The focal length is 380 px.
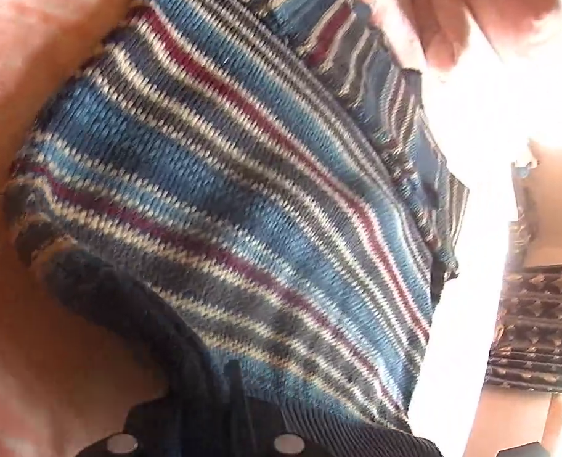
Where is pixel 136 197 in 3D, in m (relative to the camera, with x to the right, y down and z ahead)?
(-0.070, -0.017, 0.177)

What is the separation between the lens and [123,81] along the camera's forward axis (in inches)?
6.71

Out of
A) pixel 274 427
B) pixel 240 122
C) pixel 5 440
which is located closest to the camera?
pixel 274 427

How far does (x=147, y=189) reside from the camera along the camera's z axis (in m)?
0.182

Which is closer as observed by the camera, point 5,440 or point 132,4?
point 5,440

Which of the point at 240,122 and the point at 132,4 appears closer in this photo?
the point at 132,4

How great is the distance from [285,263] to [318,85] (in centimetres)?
16.1

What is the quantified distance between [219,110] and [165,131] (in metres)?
0.044

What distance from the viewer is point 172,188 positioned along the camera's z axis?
194 millimetres

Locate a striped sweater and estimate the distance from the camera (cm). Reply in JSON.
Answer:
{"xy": [240, 197], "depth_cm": 22.9}

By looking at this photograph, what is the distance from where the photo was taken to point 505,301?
2.492 metres

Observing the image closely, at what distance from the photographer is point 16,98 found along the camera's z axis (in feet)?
0.463

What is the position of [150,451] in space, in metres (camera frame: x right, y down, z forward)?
(-0.028, 0.050, 0.071)

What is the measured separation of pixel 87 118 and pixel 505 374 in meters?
2.842

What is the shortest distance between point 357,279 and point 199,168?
18.2cm

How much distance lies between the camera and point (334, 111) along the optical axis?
1.066 feet

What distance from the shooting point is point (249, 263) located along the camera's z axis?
0.229 metres

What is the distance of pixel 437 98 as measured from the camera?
64.3 centimetres
